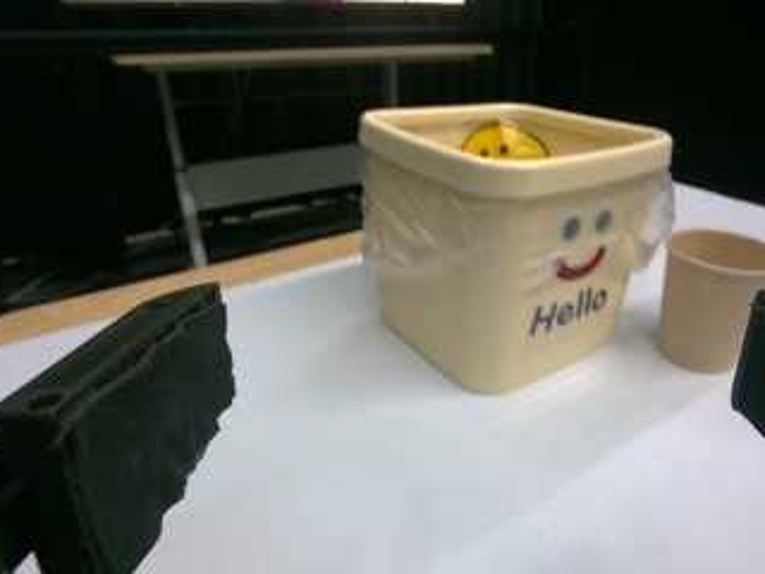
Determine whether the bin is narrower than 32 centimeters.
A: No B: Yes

B

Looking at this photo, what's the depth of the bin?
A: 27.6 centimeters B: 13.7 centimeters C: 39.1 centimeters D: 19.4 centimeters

A

